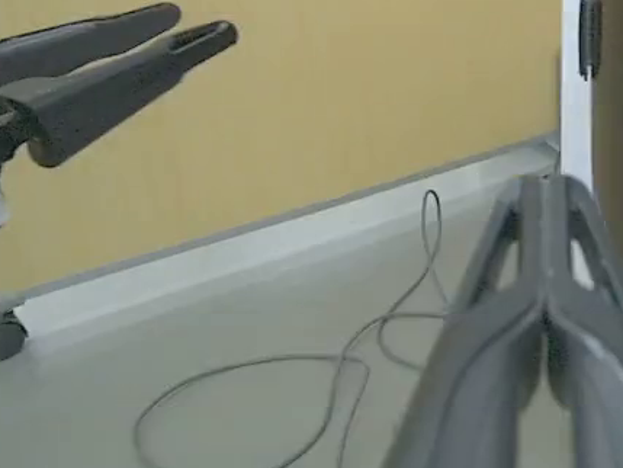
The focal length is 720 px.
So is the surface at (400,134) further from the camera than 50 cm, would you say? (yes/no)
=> Yes
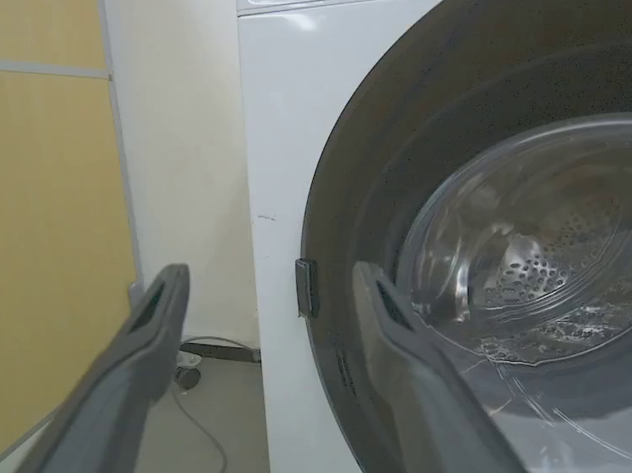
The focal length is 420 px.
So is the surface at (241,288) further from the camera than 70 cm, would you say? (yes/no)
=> Yes
